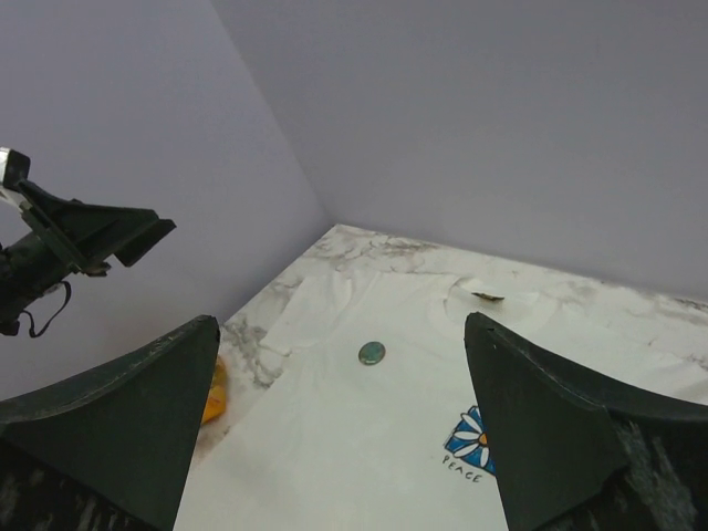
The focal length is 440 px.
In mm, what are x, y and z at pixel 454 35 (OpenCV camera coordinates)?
(120, -287, 533)

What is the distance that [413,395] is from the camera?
1.934 feet

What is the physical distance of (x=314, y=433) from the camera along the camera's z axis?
605mm

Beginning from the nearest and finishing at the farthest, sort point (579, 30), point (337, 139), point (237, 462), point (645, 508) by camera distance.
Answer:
point (645, 508) → point (579, 30) → point (237, 462) → point (337, 139)

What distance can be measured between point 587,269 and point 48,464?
2.247 ft

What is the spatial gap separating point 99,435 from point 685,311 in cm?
63.9

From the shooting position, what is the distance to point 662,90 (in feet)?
1.385

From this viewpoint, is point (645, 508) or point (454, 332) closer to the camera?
point (645, 508)

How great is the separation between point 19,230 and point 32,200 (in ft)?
1.194

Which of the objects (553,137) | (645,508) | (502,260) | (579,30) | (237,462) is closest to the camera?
(645,508)

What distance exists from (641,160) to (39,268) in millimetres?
648

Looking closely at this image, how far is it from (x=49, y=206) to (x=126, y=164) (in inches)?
15.52

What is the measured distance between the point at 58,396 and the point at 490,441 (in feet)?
0.345

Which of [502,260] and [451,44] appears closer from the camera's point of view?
[451,44]

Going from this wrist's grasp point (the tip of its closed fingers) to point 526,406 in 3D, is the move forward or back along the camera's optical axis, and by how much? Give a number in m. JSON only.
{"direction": "back", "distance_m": 0.054}

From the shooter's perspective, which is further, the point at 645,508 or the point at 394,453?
the point at 394,453

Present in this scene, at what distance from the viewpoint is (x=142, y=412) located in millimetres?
97

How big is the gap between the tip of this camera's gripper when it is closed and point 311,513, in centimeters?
46.0

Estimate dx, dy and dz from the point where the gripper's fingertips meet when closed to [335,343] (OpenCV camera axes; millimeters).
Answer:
(-30, 107, 582)

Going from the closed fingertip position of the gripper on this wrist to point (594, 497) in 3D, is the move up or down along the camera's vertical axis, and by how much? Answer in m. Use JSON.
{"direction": "down", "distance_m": 0.017}

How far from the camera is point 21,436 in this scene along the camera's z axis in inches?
2.47

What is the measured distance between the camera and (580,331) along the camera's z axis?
56.6 centimetres

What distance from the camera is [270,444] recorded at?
2.035 feet

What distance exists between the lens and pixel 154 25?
749 mm

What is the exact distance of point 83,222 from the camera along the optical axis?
421 mm

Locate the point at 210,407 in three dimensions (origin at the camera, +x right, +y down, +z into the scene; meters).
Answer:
(-0.232, 0.222, 0.686)

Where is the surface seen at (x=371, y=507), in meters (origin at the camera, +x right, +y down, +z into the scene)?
(0.016, 0.274, 0.494)
